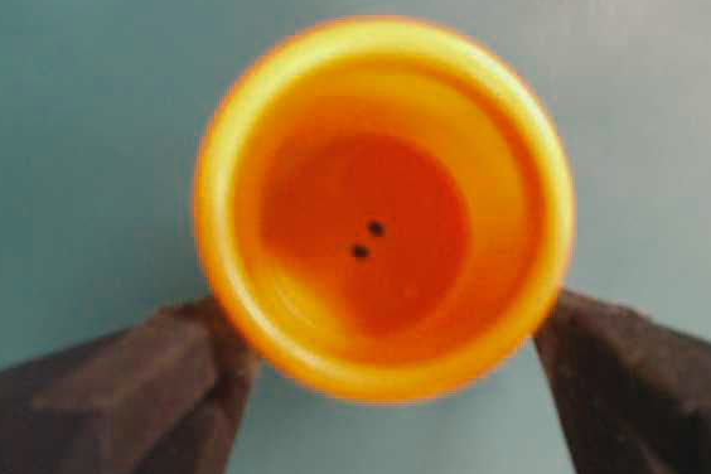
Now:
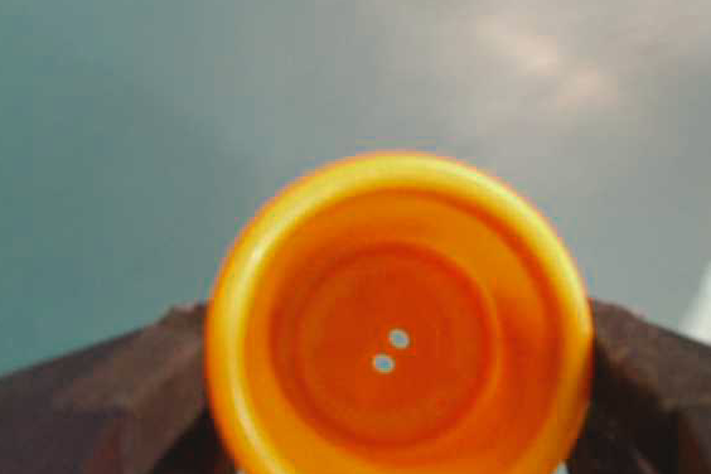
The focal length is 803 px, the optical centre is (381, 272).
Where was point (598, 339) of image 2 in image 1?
on the gripper
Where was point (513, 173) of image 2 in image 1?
out of view
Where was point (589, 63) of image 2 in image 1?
out of view
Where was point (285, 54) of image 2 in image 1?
out of view
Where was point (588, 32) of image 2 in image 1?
out of view
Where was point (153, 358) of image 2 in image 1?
on the gripper
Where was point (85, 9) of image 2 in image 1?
out of view
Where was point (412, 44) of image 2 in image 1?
out of view
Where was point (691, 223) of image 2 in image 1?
out of view
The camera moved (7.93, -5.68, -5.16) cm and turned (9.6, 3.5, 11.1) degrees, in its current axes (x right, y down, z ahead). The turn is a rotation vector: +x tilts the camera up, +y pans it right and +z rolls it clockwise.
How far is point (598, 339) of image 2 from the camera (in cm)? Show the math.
Same point in image 1: it moves with the camera, so can't triangulate
Estimated depth ~ 11.6 cm
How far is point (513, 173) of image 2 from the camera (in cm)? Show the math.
Same point in image 1: out of view, so can't triangulate
Estimated depth ~ 28.8 cm
